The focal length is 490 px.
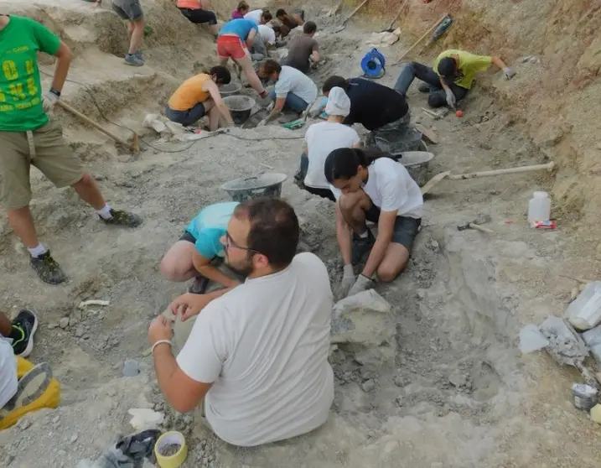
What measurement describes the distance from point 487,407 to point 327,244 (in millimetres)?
2128

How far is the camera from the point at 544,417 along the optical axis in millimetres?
2324

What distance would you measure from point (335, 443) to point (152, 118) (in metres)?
5.39

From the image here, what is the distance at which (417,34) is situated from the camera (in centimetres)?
834

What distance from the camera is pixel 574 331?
105 inches

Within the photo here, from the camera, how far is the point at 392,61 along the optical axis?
8367 mm

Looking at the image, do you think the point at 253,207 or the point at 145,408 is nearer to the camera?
the point at 253,207

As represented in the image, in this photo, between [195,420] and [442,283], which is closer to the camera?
[195,420]

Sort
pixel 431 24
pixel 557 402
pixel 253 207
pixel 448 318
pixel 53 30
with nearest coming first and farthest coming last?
pixel 253 207
pixel 557 402
pixel 448 318
pixel 53 30
pixel 431 24

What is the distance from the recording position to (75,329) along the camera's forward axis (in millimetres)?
3732

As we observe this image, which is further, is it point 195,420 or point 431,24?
point 431,24

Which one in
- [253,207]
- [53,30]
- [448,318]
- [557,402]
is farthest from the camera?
[53,30]

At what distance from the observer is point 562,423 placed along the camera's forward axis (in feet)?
7.54

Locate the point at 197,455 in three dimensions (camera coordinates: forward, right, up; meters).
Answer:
(2.26, -0.48, -1.02)

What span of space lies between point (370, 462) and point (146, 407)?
1.18 metres

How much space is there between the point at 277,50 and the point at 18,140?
331 inches

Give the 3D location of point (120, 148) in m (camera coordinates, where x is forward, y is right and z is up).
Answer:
(5.88, -2.17, 1.03)

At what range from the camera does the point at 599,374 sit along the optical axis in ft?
8.20

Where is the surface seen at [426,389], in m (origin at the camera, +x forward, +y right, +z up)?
(2.81, 0.72, -0.90)

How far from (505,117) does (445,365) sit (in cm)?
358

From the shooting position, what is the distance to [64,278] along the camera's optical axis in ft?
12.9

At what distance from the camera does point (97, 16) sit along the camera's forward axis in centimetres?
721

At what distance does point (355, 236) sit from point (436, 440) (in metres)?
2.14
